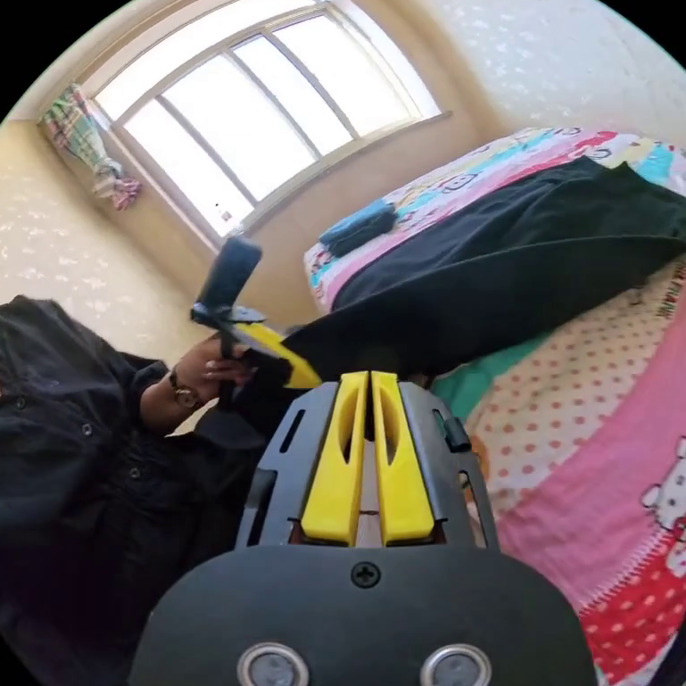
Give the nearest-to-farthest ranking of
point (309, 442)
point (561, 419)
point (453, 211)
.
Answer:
point (309, 442) < point (561, 419) < point (453, 211)

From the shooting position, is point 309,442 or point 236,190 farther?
point 236,190

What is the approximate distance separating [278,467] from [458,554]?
56 millimetres

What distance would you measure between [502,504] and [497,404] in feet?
0.28

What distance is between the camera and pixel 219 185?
1302 millimetres

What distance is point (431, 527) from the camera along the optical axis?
50 mm

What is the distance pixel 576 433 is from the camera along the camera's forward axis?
13.0cm

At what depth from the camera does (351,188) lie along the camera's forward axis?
4.345ft

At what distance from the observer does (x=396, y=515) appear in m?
0.05

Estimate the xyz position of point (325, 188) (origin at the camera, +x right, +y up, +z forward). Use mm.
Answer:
(-111, 880, 1308)

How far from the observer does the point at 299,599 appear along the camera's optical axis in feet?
0.11

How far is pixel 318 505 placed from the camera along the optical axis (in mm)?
59

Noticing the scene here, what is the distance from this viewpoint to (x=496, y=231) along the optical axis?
32.6 cm

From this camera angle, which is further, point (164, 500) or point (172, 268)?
point (172, 268)

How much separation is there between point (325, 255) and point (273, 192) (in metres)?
0.89

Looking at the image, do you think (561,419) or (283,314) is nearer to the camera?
(561,419)

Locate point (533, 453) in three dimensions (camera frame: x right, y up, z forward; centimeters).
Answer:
(14.5, -7.9, 14.4)

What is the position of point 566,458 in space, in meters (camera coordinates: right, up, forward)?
(0.163, -0.077, 0.123)

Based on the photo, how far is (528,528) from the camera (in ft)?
0.38

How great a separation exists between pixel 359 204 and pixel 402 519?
1.56 metres

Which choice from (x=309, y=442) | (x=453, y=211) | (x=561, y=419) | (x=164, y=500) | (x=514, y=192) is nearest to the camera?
(x=309, y=442)

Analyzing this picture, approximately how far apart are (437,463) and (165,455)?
1.116 ft

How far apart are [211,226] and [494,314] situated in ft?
5.38
